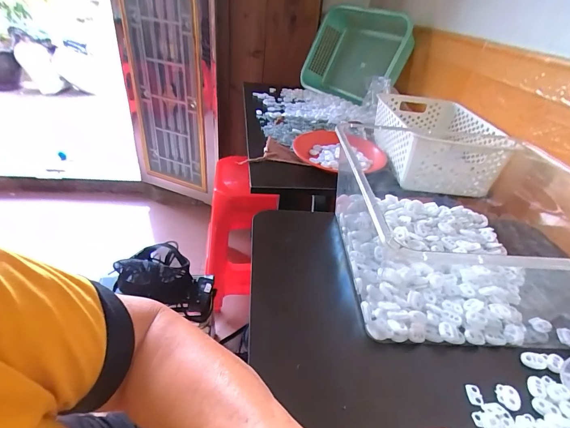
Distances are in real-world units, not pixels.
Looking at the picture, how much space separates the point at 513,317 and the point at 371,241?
0.182 metres

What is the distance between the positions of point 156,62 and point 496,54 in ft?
3.752

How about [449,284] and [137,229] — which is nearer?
[449,284]

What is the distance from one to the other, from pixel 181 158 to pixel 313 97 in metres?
0.809

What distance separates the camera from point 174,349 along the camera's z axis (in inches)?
10.67

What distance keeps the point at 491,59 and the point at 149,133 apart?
1.391m

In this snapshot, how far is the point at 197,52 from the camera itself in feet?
3.873

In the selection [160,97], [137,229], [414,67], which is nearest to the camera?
[414,67]

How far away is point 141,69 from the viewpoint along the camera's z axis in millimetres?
1317

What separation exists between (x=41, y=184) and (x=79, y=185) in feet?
0.591

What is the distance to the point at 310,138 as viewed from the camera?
0.737 meters

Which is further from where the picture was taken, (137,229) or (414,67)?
(137,229)

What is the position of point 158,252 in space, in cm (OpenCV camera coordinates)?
(-34.9, 10.5, 88.2)

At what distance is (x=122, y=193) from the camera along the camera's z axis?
1758 millimetres

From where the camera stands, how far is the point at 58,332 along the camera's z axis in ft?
0.734

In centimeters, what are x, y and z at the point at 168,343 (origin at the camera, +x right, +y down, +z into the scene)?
(-10.0, 11.1, 27.5)

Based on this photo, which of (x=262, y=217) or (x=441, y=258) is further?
(x=262, y=217)

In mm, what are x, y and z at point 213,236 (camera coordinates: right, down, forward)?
(-333, 105, 1504)

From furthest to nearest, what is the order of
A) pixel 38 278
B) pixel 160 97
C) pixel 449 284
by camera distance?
pixel 160 97, pixel 449 284, pixel 38 278

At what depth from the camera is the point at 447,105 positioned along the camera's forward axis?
2.658ft

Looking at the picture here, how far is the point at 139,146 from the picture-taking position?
1.657m

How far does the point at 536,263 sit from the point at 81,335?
13.91 inches

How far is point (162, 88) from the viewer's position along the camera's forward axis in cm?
135.3
